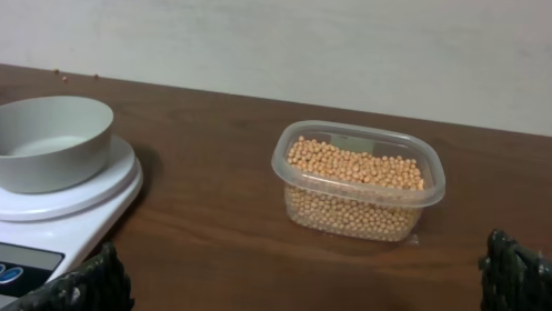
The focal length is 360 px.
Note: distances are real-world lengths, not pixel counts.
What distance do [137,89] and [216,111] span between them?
0.159 m

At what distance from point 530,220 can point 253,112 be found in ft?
1.308

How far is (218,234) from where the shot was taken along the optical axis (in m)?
0.346

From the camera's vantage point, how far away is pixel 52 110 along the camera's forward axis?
0.379 metres

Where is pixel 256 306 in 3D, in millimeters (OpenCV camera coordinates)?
(-15, 117, 283)

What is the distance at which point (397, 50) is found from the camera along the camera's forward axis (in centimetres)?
54.7

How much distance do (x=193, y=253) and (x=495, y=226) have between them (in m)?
0.313

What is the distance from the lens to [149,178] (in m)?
0.417

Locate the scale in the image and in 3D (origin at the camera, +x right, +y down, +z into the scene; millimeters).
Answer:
(11, 231), at (-215, 62, 305)

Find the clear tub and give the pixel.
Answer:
(424, 179)

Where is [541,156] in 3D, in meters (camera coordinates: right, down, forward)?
(0.393, 0.001, 0.508)

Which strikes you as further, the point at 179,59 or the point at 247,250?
the point at 179,59

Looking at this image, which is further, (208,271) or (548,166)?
(548,166)

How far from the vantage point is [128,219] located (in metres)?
0.358

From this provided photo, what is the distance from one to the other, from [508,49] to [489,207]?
0.875 feet

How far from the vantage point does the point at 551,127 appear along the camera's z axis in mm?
561

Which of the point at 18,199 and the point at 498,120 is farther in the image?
the point at 498,120

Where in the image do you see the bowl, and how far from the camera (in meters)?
(37, 140), 0.379 meters

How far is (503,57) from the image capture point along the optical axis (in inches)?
20.55

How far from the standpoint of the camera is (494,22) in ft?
1.643
